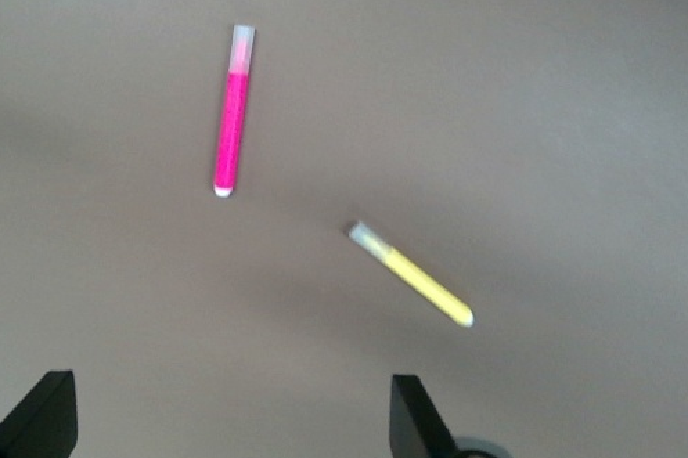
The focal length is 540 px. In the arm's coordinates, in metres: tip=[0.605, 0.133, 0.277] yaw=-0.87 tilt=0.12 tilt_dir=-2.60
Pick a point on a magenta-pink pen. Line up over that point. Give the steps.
Magenta-pink pen: at (241, 39)
Spot straight below the gripper: (264, 185)
Gap right in the image ≈ -0.016 m
Gap up in the image ≈ 0.116 m
Image right, in the arm's axes = (cos(yaw), sin(yaw)) = (cos(-0.87), sin(-0.87)) = (0.645, -0.764)
Image up, in the arm's axes = (-sin(yaw), cos(yaw)) = (0.764, 0.645)
Move = gap right × image right + gap up × image up = -0.016 × (0.645, -0.764) + 0.116 × (0.764, 0.645) = (0.078, 0.087) m
Goal = tip + move = (0.605, 0.133) + (0.078, 0.087) = (0.683, 0.220) m
Distance to move = √(0.078² + 0.087²) = 0.117 m
Lined up before the move (within 0.02 m)? 0.117 ≥ 0.02, so no
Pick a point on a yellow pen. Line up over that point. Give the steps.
Yellow pen: at (361, 235)
Spot straight below the gripper: (264, 185)
Gap right in the image ≈ 0.080 m
Gap up in the image ≈ -0.043 m
Image right, in the arm's axes = (cos(yaw), sin(yaw)) = (cos(-0.87), sin(-0.87)) = (0.645, -0.764)
Image up, in the arm's axes = (-sin(yaw), cos(yaw)) = (0.764, 0.645)
Move = gap right × image right + gap up × image up = 0.080 × (0.645, -0.764) + (-0.043) × (0.764, 0.645) = (0.019, -0.089) m
Goal = tip + move = (0.605, 0.133) + (0.019, -0.089) = (0.624, 0.044) m
Distance to move = √(0.019² + (-0.089)²) = 0.091 m
Lined up before the move (within 0.02 m)? 0.091 ≥ 0.02, so no
